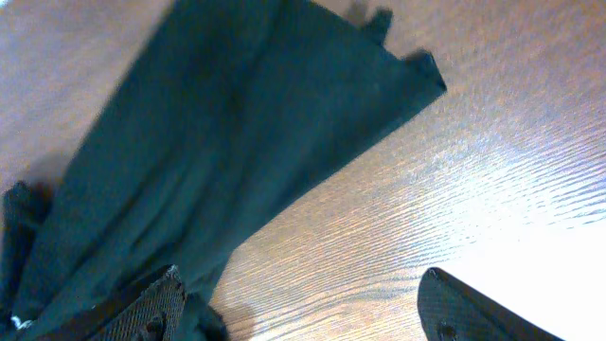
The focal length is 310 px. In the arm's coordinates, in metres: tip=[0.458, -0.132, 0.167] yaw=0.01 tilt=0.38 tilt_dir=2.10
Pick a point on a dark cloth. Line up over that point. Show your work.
Dark cloth: at (266, 90)
Going straight down, the gripper lands at: (340, 189)
Offset right in the image ≈ -0.062 m
Offset up in the image ≈ 0.084 m
Image right, in the arm's axes = (cos(yaw), sin(yaw)) = (cos(0.01), sin(0.01)) = (1.000, 0.010)
Image up, in the arm's axes = (-sin(yaw), cos(yaw)) = (-0.010, 1.000)
Move = offset right * image right + offset up * image up = -0.062 * (1.000, 0.010) + 0.084 * (-0.010, 1.000) = (-0.063, 0.083) m
New position = tip + move = (0.458, -0.132) + (-0.063, 0.083) = (0.395, -0.049) m
Length of the move = sqrt((-0.063)^2 + 0.083^2) = 0.104 m
Already lined up (within 0.02 m)? 0.104 >= 0.02, so no
